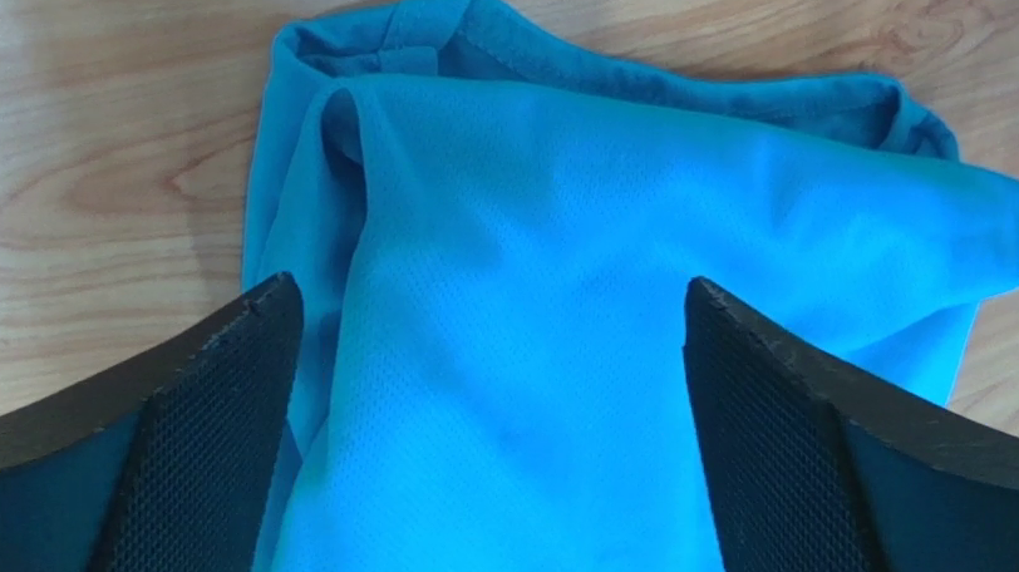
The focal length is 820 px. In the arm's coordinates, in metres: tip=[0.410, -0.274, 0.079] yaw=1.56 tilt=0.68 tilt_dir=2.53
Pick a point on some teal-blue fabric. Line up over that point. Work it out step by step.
Teal-blue fabric: pixel (508, 180)
Going straight down, the gripper lands at: (454, 257)
Offset right in the image ≈ 0.014 m
Offset up in the image ≈ 0.013 m
Image right, in the arm's axes = (cos(yaw), sin(yaw)) = (cos(1.56), sin(1.56)) = (0.011, 1.000)
Image up, in the arm's axes = (-sin(yaw), cos(yaw)) = (-1.000, 0.011)
Move = offset right × image right + offset up × image up = 0.014 × (0.011, 1.000) + 0.013 × (-1.000, 0.011) = (-0.013, 0.014) m
Goal = tip + move = (0.410, -0.274) + (-0.013, 0.014) = (0.397, -0.260) m
Distance to move = √((-0.013)² + 0.014²) = 0.019 m
Lined up before the move (within 0.02 m)? 0.019 < 0.02, so yes
